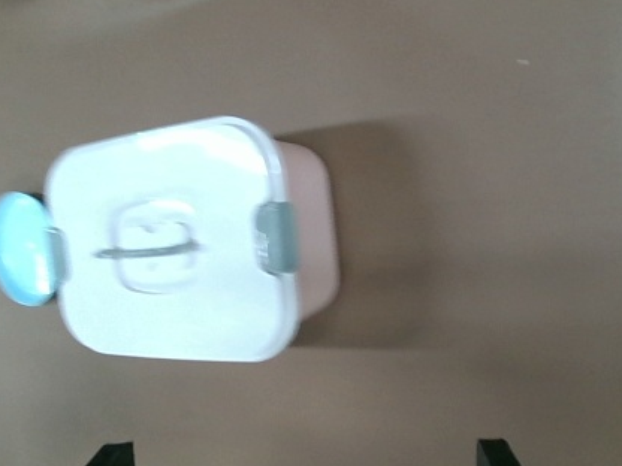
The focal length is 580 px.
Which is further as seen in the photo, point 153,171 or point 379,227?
point 379,227

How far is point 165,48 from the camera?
77.5 cm

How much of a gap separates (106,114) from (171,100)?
0.412 feet

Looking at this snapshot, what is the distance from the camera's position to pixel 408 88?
60.7cm

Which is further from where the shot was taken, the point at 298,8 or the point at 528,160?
the point at 298,8

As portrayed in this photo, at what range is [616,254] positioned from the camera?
0.52 m

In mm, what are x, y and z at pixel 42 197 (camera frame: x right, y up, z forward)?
(-423, 55, 937)

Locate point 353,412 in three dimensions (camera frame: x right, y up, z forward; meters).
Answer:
(0.051, -0.214, 0.682)

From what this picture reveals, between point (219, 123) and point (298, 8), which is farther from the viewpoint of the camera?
point (298, 8)

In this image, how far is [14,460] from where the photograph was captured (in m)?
1.06

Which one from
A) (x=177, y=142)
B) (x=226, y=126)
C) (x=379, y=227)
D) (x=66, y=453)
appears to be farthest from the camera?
(x=66, y=453)

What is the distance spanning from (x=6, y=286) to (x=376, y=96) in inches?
27.42

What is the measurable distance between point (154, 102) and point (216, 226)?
30.9cm

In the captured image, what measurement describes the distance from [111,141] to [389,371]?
396mm

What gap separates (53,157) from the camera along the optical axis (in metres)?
0.92

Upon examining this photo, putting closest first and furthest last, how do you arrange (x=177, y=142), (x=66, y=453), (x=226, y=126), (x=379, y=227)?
(x=226, y=126)
(x=177, y=142)
(x=379, y=227)
(x=66, y=453)

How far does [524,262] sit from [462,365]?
5.12 inches

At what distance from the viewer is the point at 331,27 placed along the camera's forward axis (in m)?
0.65

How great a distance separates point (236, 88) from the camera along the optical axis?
0.72 m

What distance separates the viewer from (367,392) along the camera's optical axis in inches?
26.42

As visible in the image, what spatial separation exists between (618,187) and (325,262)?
0.975 ft

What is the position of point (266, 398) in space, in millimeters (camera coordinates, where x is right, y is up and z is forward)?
(-56, -214, 748)

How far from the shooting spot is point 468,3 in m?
0.57
